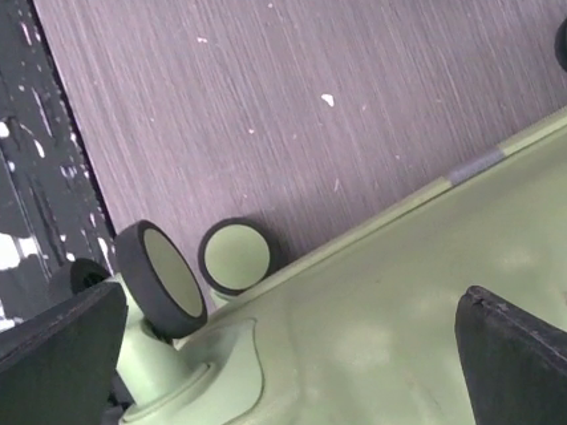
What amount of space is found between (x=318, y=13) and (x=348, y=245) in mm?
222

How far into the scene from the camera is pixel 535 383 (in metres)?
0.099

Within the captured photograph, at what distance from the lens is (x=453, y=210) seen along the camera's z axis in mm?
238

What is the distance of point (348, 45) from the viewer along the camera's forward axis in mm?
432

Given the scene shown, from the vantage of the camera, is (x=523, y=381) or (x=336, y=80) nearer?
(x=523, y=381)

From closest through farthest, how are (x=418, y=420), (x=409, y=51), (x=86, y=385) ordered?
(x=86, y=385)
(x=418, y=420)
(x=409, y=51)

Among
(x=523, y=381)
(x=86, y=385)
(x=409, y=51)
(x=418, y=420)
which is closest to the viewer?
(x=523, y=381)

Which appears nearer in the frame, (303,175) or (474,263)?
(474,263)

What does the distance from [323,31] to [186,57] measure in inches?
4.17

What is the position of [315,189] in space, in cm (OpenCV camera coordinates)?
(2.5, -1.8, 44.1)

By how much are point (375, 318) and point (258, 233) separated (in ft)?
0.659

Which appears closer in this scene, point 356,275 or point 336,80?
point 356,275

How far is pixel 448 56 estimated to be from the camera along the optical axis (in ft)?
1.397

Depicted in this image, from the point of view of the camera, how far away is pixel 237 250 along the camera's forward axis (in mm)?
401

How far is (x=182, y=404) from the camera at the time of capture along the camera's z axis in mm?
219

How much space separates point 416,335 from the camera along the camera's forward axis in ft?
0.664

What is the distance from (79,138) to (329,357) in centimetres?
32.6

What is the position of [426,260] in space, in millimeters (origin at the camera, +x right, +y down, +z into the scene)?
(54, 18, 212)

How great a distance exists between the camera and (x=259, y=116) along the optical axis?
442 mm

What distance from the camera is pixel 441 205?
10.25 inches

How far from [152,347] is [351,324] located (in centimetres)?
8.2

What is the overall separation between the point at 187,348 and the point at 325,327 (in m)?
0.073

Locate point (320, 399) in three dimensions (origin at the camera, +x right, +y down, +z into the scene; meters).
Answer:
(0.014, 0.068, 0.206)
